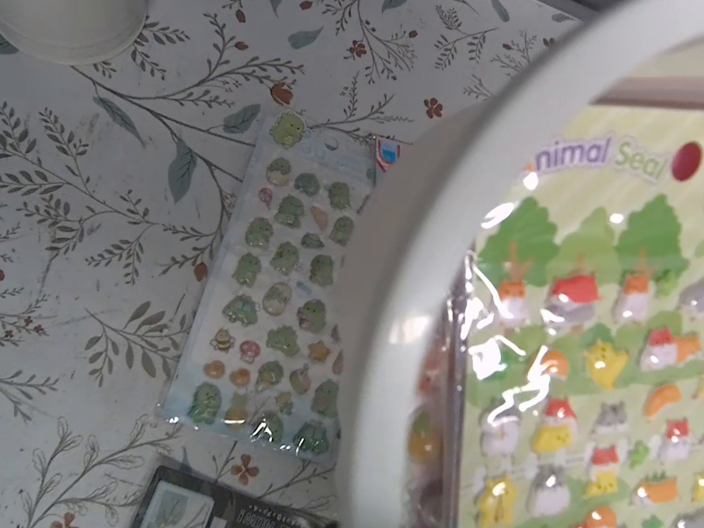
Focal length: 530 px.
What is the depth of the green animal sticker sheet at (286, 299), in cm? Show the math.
True span ≈ 19.5 cm
Opposite edges: (246, 440), (335, 132)
Span in the image = sqrt((335 - 246)^2 + (440 - 132)^2) = 321 px
Distance from the camera = focal length * true span / span in the image = 530 * 19.5 / 321 = 32.2 cm
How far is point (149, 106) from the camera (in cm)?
33.4
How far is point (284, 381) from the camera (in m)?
0.307
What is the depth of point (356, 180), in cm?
36.3
